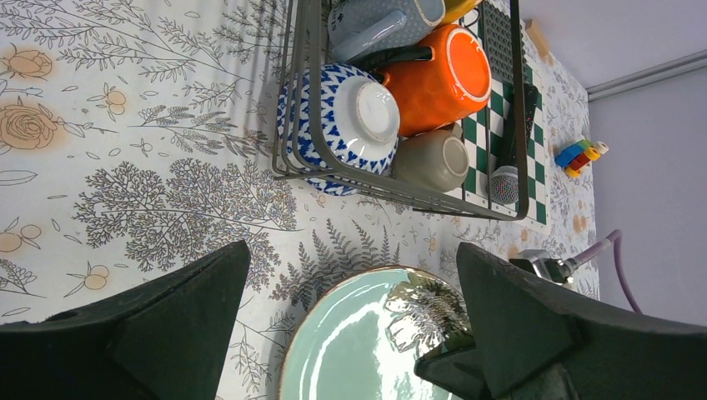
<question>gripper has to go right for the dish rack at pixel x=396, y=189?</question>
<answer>yes</answer>
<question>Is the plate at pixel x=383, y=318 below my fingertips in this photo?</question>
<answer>yes</answer>
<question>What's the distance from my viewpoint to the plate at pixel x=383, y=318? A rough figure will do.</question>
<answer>13 in</answer>
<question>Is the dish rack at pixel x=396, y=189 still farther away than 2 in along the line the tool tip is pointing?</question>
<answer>yes</answer>
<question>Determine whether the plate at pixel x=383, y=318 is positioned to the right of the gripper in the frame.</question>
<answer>yes</answer>
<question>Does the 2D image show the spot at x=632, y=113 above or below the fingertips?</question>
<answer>above</answer>
